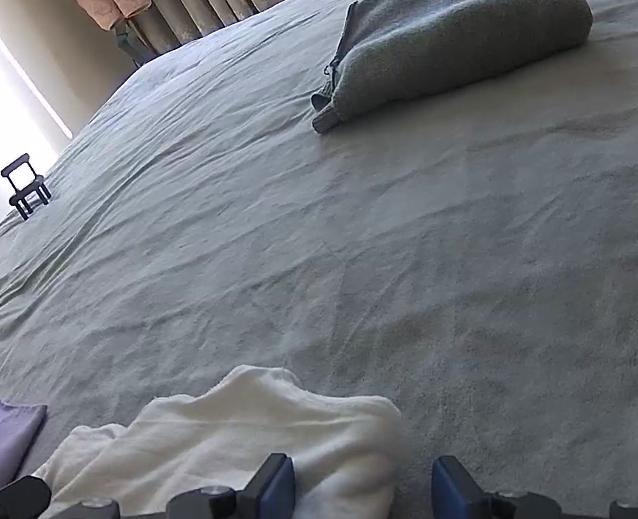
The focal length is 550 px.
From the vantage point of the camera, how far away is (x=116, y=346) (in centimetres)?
33.0

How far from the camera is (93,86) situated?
2343 millimetres

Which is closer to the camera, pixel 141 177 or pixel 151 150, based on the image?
pixel 141 177

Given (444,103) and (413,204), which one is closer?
(413,204)

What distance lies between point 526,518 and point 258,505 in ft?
0.159

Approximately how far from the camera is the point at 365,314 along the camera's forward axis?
0.231 m

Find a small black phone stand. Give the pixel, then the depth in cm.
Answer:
(26, 185), 97.7 cm

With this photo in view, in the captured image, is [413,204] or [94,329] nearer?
[413,204]

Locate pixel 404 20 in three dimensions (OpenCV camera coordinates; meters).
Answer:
(0.066, -0.198, 0.416)

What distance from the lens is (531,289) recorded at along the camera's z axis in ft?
0.636

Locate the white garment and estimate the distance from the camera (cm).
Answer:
(240, 437), 16.2 cm

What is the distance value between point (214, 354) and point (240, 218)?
0.137 metres

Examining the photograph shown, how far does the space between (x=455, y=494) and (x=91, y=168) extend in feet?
3.119

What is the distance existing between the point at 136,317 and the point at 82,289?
138mm

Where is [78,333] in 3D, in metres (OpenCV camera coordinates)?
(-0.181, 0.050, 0.380)

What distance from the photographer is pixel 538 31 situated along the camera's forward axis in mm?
334

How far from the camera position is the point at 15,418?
1.051 feet

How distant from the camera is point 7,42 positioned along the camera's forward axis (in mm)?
1939

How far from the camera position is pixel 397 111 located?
15.16 inches
